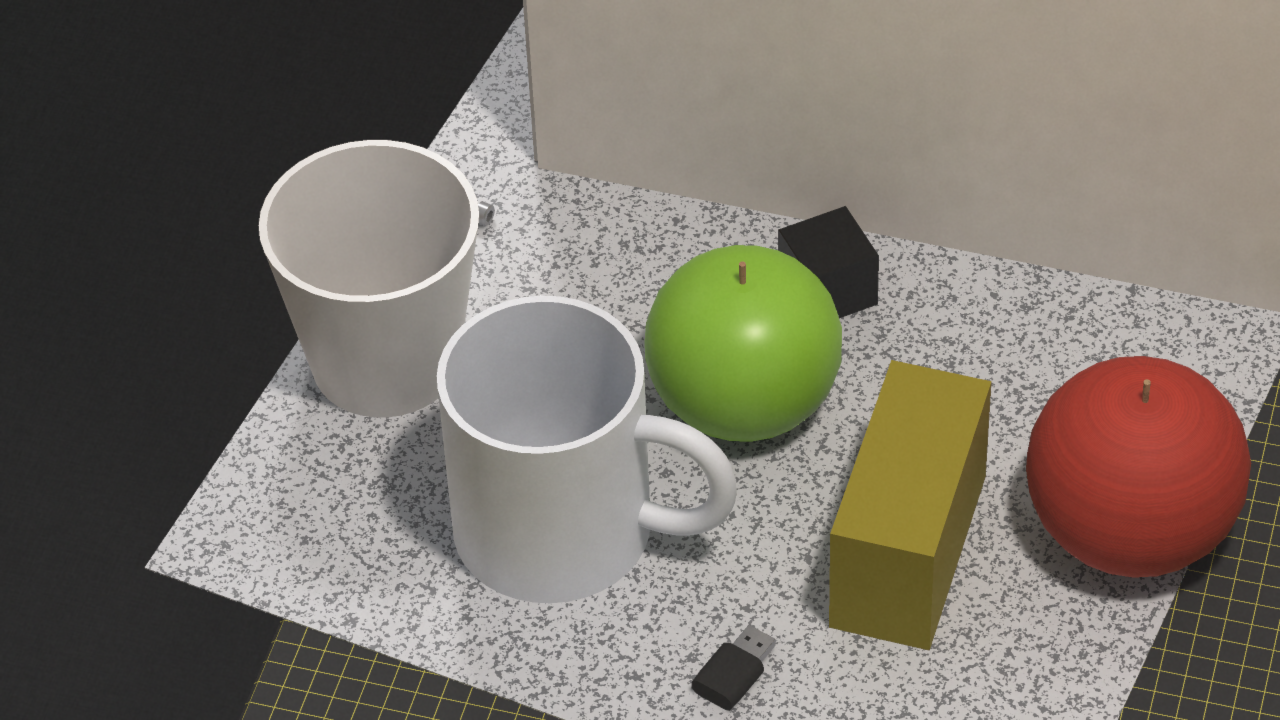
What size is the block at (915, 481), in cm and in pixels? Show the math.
True size ≈ 10.2 cm
Endpoints: (866, 635), (950, 372)
Size in the image = √((950 − 866)² + (635 − 372)²) = 276 px
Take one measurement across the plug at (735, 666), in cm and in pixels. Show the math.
True size ≈ 1.8 cm
Endpoints: (717, 651), (754, 681)
Size in the image = √((754 − 717)² + (681 − 651)²) = 48 px
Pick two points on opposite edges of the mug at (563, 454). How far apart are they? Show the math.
True size ≈ 11.3 cm
Endpoints: (484, 311), (628, 570)
Size in the image = √((628 − 484)² + (570 − 311)²) = 296 px
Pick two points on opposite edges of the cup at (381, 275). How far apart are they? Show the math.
True size ≈ 7.7 cm
Endpoints: (288, 312), (475, 239)
Size in the image = √((475 − 288)² + (312 − 239)²) = 201 px
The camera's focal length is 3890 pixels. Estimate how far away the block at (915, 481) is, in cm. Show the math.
Distance from the camera = focal length × true size / size in the image = 3890 × 10.2 / 276 = 143.8 cm
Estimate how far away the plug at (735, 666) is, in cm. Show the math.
Distance from the camera = focal length × true size / size in the image = 3890 × 1.8 / 48 = 145.9 cm
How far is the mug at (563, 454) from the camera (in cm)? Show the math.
Distance from the camera = focal length × true size / size in the image = 3890 × 11.3 / 296 = 148.5 cm
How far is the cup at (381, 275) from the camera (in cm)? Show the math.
Distance from the camera = focal length × true size / size in the image = 3890 × 7.7 / 201 = 149.0 cm
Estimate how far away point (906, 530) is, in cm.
139.7
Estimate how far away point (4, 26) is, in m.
2.743
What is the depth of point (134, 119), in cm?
267.9
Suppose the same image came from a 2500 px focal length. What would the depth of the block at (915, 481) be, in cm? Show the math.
Distance from the camera = focal length × true size / size in the image = 2500 × 10.2 / 276 = 92.4 cm
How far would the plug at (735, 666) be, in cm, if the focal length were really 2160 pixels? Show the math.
Distance from the camera = focal length × true size / size in the image = 2160 × 1.8 / 48 = 81.0 cm
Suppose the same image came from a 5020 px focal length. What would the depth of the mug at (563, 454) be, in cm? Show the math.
Distance from the camera = focal length × true size / size in the image = 5020 × 11.3 / 296 = 191.6 cm
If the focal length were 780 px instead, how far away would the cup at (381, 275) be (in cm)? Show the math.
Distance from the camera = focal length × true size / size in the image = 780 × 7.7 / 201 = 29.9 cm
